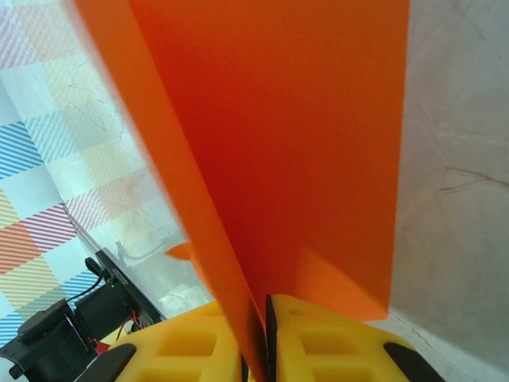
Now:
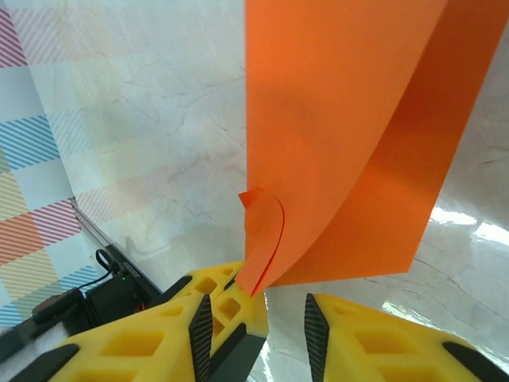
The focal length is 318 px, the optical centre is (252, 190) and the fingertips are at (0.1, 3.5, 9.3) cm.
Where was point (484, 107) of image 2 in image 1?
[432, 110]
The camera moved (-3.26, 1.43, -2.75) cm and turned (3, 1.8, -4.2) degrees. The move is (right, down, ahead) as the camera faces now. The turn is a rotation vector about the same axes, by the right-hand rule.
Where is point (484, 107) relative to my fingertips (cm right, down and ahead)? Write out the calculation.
Match in image 1: (432, 110)
Lens distortion: small
With the camera's turn undone = (432, 110) rotated by (-3, -1.8, 4.2) degrees = (422, 141)
Shift in x = 422 - 484 = -62 px
Pixels from centre = 422 - 252 = 170 px
Depth = (focal length × move right - pixels from centre × move ahead) / shift = (318 × (-3.26) - 170 × (-2.75)) / (-62) = (-1036.68 - (-467.5)) / (-62) = -569.18 / (-62) = 9.2 cm
Right of the camera = (x - centre x) × depth / focal length = (484 - 252) × 9.2 / 318 = 6.7 cm
Down from the camera = (y - centre y) × depth / focal length = (107 - 190) × 9.2 / 318 = -2.4 cm
From the fingertips = (right, down, depth) - fingertips = (6.7, -2.4, 9.2) - (0.1, 3.5, 9.3) = (6.6, -5.9, -0.1) cm
Between the fingers? no
